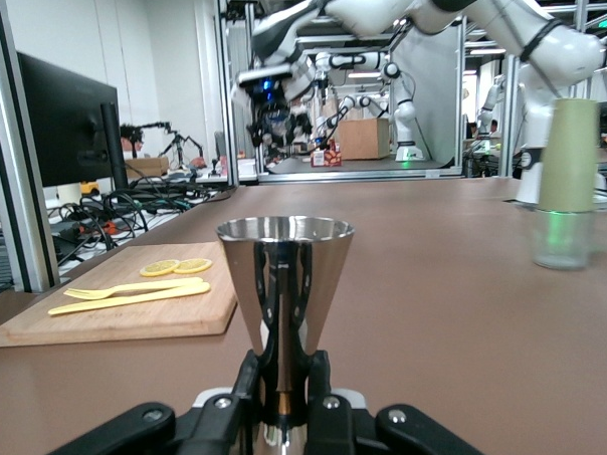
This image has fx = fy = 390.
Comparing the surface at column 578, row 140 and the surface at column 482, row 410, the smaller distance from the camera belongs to the surface at column 482, row 410.
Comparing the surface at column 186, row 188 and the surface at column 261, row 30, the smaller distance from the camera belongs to the surface at column 261, row 30.
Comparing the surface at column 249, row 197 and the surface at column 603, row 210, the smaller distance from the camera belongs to the surface at column 603, row 210.
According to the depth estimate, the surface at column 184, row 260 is 0.603 meters from the camera.
